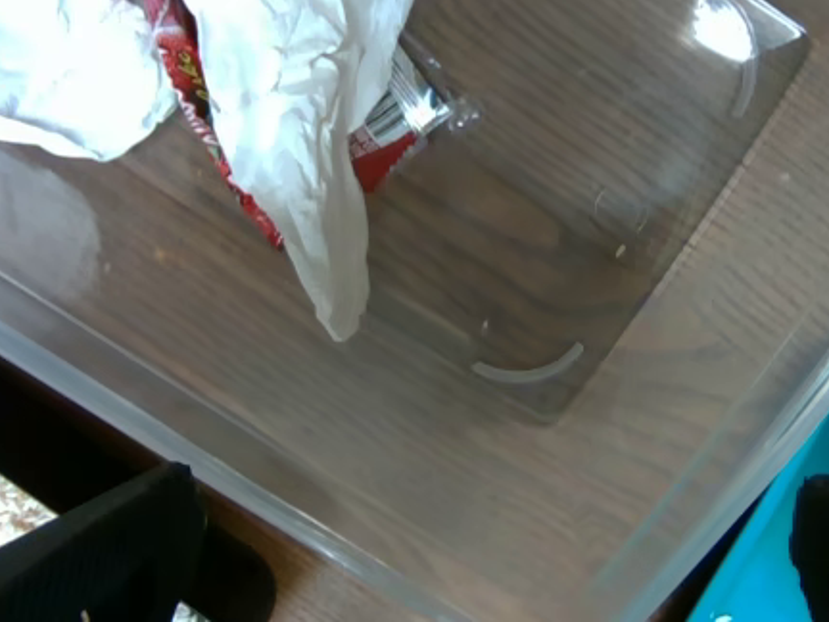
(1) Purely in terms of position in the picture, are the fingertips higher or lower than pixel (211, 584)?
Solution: Higher
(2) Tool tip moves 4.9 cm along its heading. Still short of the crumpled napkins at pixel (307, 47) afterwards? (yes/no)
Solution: Yes
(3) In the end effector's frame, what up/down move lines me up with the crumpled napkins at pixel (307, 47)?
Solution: 55 mm up
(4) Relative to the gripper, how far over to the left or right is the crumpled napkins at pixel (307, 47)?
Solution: 51 mm left
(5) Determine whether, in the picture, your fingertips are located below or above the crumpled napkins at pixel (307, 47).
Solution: Below
